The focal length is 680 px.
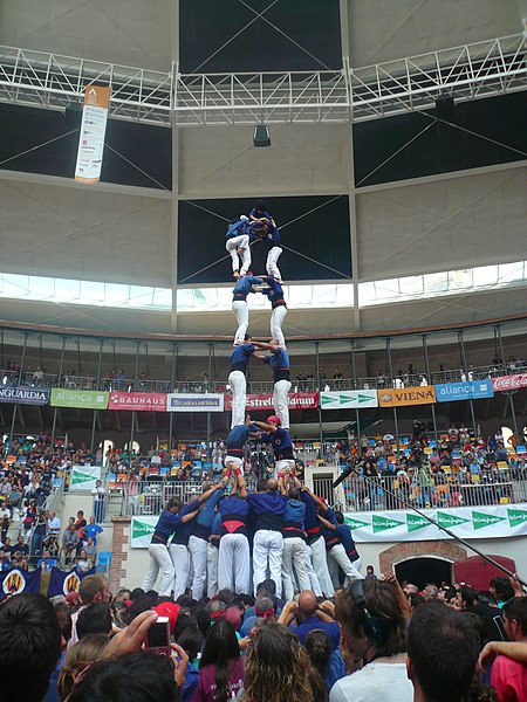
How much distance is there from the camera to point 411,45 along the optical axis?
28391 millimetres

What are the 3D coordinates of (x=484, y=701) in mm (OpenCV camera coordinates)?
(842, 1338, 2604)

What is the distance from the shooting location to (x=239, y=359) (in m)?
14.8

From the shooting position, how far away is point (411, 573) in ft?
74.4

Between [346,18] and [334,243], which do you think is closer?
[346,18]

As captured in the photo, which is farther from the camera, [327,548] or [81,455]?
[81,455]

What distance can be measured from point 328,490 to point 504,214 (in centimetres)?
1752

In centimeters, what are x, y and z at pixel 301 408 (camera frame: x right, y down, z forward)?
(182, 277, 3259)

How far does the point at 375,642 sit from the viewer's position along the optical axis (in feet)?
10.8

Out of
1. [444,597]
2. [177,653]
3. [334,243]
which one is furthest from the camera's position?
[334,243]

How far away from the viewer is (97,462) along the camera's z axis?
2869cm

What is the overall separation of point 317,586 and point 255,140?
55.7 feet

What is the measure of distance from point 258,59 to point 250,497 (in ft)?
69.3

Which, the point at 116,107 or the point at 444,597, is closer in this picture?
the point at 444,597

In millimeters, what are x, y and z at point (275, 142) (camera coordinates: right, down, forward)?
(568, -9649, 31500)

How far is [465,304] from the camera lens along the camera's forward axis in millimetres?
33812

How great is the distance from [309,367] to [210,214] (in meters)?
10.0

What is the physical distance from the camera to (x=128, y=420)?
3466cm

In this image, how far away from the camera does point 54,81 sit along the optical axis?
25.7m

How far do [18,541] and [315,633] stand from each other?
1753 cm

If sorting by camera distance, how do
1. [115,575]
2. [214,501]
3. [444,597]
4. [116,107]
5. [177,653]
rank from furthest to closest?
[116,107], [115,575], [214,501], [444,597], [177,653]

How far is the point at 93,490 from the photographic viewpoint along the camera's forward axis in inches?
871

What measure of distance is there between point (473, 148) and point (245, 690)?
30939 mm
